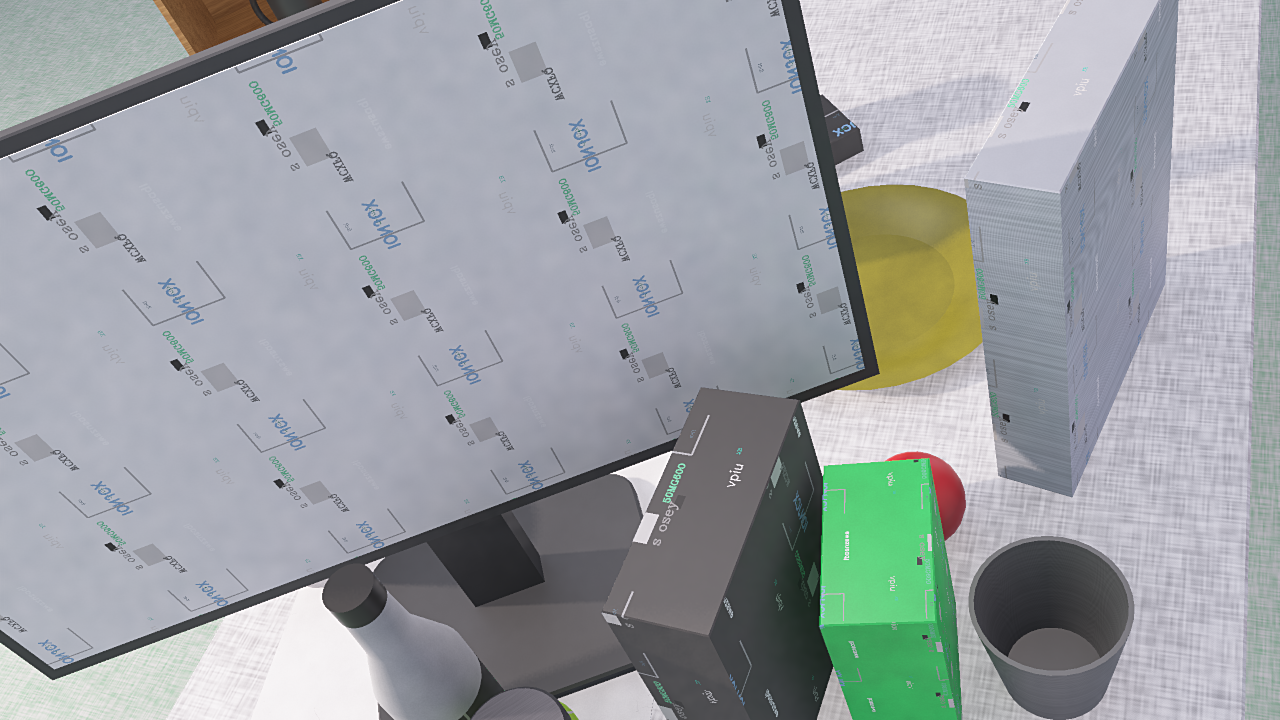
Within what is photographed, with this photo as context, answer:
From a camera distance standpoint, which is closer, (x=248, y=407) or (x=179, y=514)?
(x=248, y=407)

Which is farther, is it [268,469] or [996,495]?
[996,495]

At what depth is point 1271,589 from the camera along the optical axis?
142.6cm

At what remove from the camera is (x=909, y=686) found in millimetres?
660

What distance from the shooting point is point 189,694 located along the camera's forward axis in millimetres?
916

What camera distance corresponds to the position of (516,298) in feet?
2.207

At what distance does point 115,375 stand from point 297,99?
0.657 ft

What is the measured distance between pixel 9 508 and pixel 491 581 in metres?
0.318

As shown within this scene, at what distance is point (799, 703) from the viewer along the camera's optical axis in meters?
0.723

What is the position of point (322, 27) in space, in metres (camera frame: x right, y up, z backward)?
(-0.143, 0.150, -0.539)

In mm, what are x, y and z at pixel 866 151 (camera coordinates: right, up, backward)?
(210, 193, -1107)

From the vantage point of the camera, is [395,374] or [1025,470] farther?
[1025,470]

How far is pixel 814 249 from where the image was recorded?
697 mm

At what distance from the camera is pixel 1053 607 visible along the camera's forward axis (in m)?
0.740

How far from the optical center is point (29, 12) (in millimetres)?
3700

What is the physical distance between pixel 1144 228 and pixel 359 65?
53.2cm

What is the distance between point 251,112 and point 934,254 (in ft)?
1.995
